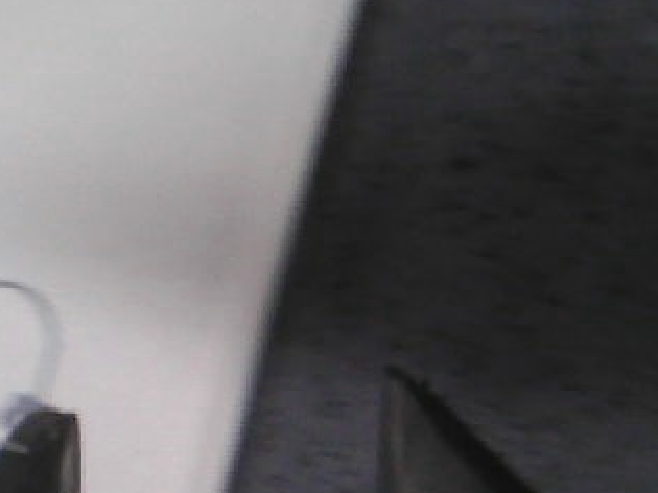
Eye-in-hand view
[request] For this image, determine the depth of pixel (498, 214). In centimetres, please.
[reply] 20.5 cm
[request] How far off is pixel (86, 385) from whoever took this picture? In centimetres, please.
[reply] 20.4 cm
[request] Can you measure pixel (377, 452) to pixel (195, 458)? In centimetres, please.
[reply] 3.7 cm
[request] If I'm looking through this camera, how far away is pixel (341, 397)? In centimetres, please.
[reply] 21.0 cm
